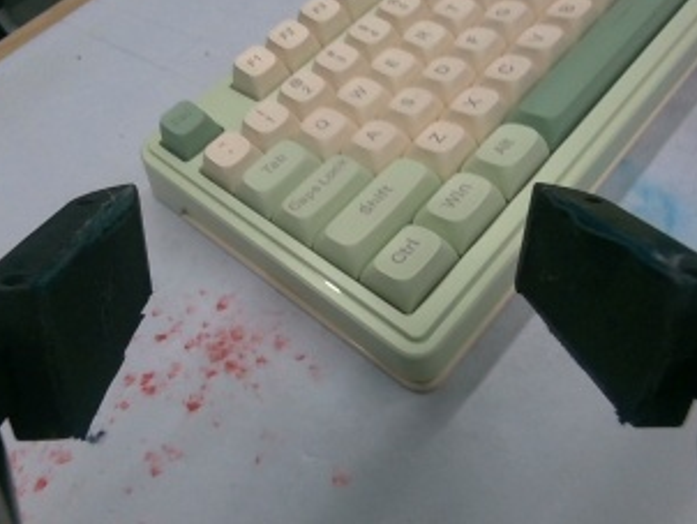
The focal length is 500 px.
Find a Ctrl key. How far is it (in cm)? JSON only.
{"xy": [411, 264], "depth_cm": 13.3}
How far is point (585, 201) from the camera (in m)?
0.092
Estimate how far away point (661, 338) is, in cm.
7.1
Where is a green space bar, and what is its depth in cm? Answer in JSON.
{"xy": [566, 93], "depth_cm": 15.6}
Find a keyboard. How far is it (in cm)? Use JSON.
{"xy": [444, 88], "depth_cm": 17.1}
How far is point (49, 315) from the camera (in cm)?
7.0
